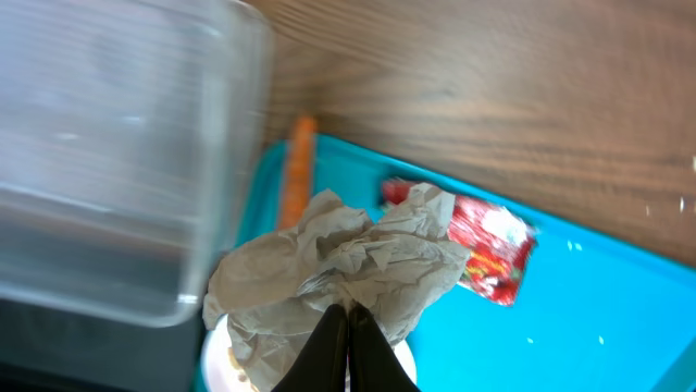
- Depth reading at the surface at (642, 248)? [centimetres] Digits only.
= 29
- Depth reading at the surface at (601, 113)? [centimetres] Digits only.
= 26
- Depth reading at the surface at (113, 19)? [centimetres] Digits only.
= 25
